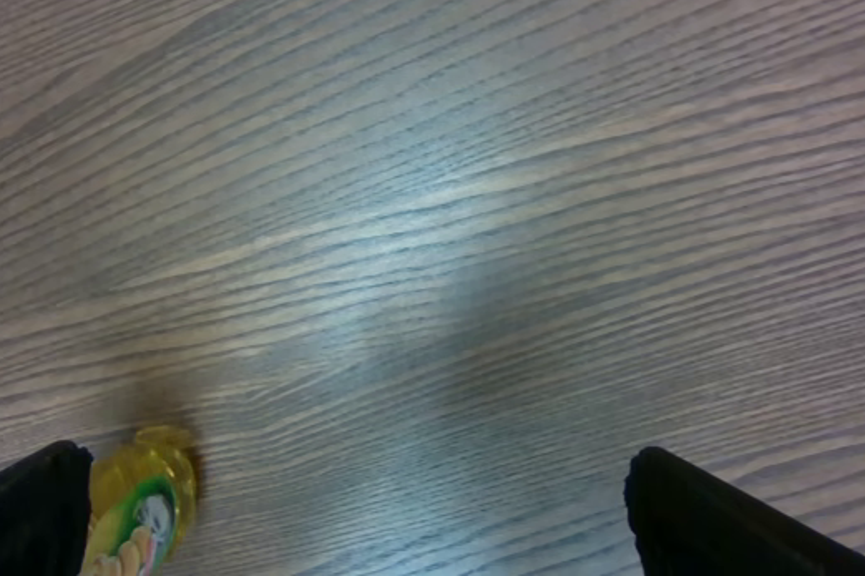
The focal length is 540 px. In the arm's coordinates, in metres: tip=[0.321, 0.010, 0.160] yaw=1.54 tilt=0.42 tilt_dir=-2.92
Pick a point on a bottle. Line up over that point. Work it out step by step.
Bottle: pixel (145, 478)
Where the gripper would land: (411, 339)
Offset right in the picture ≈ -0.120 m
Offset up in the picture ≈ -0.062 m
Picture right, in the arm's axes = (cos(yaw), sin(yaw)) = (cos(1.54), sin(1.54)) = (0.031, 1.000)
Picture up, in the arm's axes = (-sin(yaw), cos(yaw)) = (-1.000, 0.031)
Move = offset right · picture right + offset up · picture up = -0.120 · (0.031, 1.000) + (-0.062) · (-1.000, 0.031) = (0.058, -0.122) m
Goal = tip + move = (0.321, 0.010) + (0.058, -0.122) = (0.379, -0.112) m
Distance to move = √(0.058² + (-0.122)²) = 0.135 m
Lined up to begin with (within 0.02 m)? 0.135 ≥ 0.02, so no
